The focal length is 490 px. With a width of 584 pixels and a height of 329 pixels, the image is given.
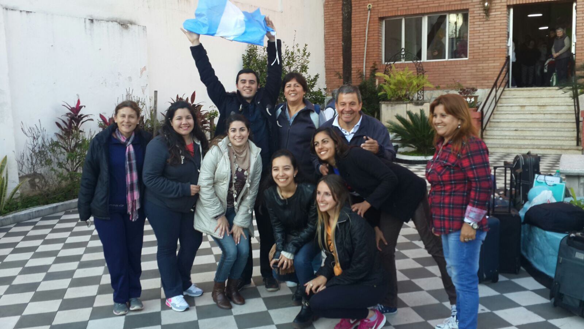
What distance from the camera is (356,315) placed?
133 inches

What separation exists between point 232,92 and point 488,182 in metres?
2.28

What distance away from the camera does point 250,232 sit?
412 centimetres

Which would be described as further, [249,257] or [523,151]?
[523,151]

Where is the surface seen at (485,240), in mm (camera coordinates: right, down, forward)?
(1727, 674, 4352)

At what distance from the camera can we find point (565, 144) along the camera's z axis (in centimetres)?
1198

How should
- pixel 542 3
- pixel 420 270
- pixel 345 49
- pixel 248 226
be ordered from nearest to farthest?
pixel 248 226 → pixel 420 270 → pixel 345 49 → pixel 542 3

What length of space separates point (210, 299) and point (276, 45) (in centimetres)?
228

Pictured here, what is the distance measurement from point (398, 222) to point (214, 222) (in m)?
1.43

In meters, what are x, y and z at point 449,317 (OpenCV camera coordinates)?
(1.21, 1.17, 3.76)

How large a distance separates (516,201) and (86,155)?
4.28m

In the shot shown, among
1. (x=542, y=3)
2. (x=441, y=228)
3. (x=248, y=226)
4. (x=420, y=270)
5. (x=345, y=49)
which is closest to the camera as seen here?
(x=441, y=228)

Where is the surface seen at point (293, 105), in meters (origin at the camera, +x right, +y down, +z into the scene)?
(0.01, -0.49, 4.10)

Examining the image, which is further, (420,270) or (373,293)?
(420,270)

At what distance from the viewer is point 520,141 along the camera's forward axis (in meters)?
12.5

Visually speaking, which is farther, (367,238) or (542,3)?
(542,3)

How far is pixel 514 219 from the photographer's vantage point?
14.6 feet

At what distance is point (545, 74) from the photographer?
16.0 meters

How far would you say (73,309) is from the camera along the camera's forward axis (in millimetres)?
4094

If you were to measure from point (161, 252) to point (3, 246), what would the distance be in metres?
3.27

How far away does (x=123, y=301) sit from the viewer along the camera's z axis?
3955 mm

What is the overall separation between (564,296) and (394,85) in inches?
391

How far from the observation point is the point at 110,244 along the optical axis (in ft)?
12.4
